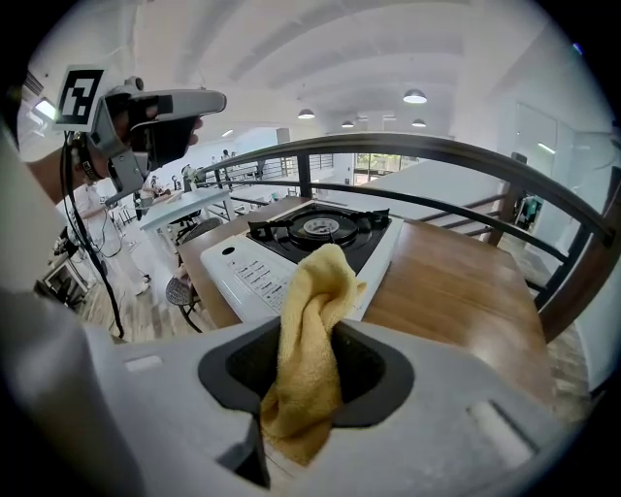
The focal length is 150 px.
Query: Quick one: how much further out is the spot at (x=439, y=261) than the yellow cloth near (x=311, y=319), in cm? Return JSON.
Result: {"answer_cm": 19.0}
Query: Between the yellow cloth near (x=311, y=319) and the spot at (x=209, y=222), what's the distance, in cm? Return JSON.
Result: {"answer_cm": 104.6}
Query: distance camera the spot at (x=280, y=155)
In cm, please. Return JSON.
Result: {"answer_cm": 78.1}
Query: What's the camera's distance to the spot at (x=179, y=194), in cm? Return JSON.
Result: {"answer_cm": 139.2}
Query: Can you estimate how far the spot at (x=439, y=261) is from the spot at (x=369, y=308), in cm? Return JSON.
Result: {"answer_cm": 23.0}
